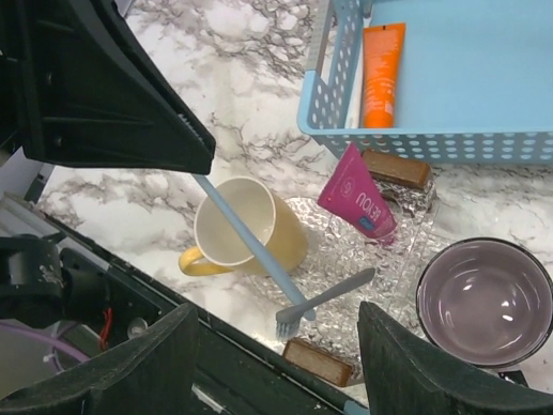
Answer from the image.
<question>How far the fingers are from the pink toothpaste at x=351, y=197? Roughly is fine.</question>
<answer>16 centimeters</answer>
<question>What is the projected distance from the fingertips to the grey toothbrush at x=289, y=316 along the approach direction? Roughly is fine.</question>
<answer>5 centimeters</answer>
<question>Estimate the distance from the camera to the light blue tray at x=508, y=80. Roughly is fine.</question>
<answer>39 centimeters</answer>
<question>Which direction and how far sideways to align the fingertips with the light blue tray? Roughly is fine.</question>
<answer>Right 21 centimeters</answer>
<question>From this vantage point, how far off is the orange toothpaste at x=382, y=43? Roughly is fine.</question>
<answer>44 centimeters</answer>
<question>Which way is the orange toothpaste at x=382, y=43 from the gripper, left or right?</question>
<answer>Right</answer>
